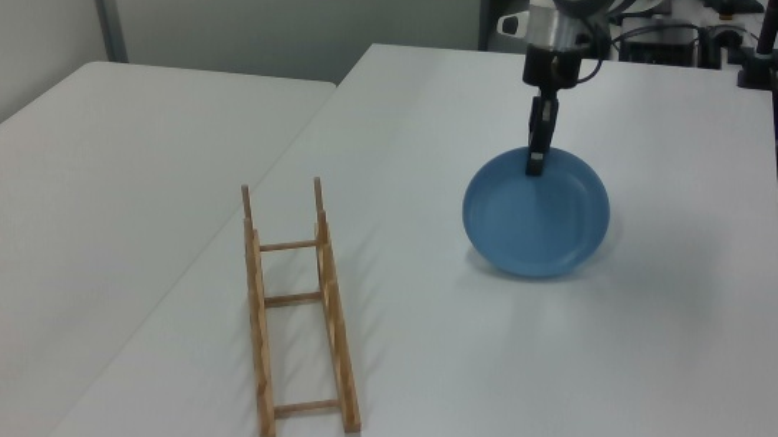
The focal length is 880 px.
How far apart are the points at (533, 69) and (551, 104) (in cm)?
5.3
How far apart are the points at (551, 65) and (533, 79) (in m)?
0.032
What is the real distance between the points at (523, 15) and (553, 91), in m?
0.112
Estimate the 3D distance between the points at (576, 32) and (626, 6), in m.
0.097
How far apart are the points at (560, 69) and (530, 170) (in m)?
0.150
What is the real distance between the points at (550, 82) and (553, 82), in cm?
0.4
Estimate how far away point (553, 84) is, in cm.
118.3
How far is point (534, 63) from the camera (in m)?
1.187
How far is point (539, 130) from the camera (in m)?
1.192
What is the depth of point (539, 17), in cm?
115.9
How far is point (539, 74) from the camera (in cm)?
118.6
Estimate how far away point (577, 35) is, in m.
1.153
